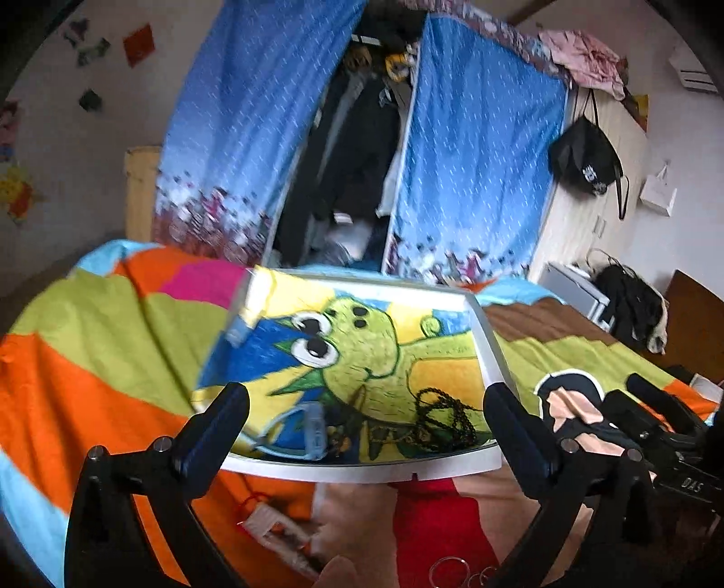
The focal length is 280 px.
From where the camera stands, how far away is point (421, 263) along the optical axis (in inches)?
42.11

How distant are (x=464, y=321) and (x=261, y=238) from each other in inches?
32.67

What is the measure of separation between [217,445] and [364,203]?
1097 mm

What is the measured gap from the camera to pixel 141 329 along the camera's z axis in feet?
0.979

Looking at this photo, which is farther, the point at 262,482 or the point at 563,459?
the point at 262,482

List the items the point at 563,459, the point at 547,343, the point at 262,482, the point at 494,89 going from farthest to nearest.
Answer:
the point at 494,89
the point at 547,343
the point at 262,482
the point at 563,459

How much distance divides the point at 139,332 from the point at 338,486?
32.5cm

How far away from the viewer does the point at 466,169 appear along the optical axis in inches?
36.05

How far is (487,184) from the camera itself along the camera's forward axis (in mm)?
929

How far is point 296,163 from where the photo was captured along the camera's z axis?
889 mm

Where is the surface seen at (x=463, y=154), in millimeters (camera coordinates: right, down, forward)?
(377, -569, 891)

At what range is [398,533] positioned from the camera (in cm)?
20.8

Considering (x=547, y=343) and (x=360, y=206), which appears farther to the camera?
(x=360, y=206)

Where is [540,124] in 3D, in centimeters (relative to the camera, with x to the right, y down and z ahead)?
(72.3, -73.7, 78.1)

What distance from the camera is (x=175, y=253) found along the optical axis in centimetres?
51.9

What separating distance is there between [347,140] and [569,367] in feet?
3.119

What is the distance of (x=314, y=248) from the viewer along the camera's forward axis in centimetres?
114.4

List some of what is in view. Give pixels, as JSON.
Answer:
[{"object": "colourful bed", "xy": [90, 353]}, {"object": "white tray", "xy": [362, 470]}]
